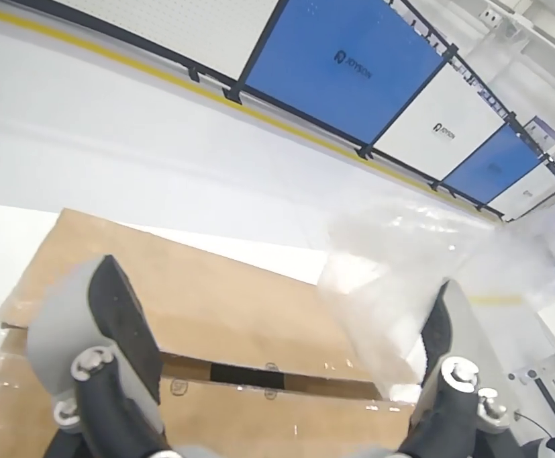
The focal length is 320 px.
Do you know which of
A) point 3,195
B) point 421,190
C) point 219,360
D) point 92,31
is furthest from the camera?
point 421,190

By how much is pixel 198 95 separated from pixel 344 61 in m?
1.114

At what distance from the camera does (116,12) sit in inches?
72.75

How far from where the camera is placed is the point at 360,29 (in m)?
2.327

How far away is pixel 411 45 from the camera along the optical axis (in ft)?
8.217

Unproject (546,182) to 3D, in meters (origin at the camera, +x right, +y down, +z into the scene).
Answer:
(3.991, -0.698, 4.645)

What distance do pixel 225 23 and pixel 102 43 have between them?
28.88 inches

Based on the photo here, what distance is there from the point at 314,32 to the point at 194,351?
2.506 metres

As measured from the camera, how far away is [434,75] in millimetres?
2758

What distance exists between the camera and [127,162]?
1.427m

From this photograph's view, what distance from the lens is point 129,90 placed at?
177.2 centimetres

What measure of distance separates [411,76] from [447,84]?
41.2 centimetres

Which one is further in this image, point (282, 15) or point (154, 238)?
point (282, 15)

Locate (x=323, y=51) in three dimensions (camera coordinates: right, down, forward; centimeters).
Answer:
(32.1, -125.1, 237.5)

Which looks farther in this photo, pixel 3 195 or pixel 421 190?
pixel 421 190

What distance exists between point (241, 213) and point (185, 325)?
4.767 ft

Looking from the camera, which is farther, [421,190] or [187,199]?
[421,190]

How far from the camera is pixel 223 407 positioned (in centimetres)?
18.0

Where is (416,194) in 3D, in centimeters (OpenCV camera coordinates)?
(148.4, -36.7, 345.8)

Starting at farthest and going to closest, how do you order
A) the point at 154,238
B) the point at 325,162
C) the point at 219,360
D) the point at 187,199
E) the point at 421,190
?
1. the point at 421,190
2. the point at 325,162
3. the point at 187,199
4. the point at 154,238
5. the point at 219,360

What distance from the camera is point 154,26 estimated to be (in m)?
1.964

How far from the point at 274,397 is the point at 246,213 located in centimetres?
148.9

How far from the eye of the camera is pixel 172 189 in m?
1.475
